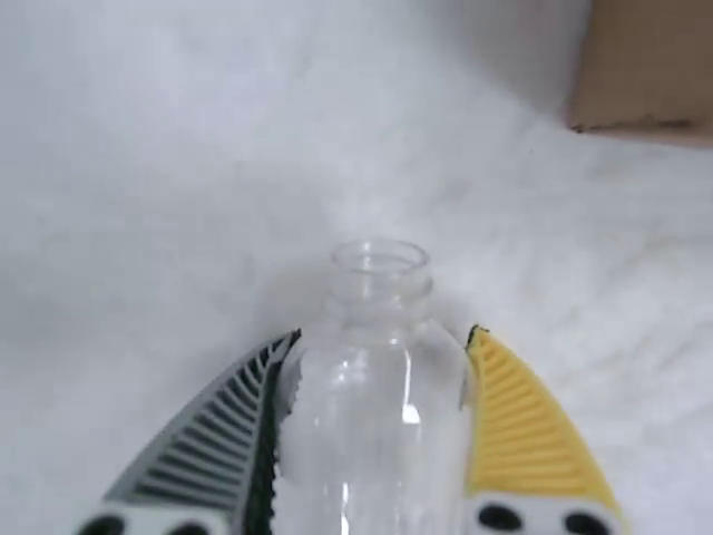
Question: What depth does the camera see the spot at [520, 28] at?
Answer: 11.5cm

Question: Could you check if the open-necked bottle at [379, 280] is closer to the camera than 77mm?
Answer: no

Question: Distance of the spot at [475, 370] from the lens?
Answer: 11.0cm

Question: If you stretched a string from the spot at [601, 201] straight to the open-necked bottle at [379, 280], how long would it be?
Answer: 5.8cm

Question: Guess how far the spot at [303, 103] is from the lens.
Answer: 11.7cm

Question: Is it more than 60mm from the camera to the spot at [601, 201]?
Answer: yes

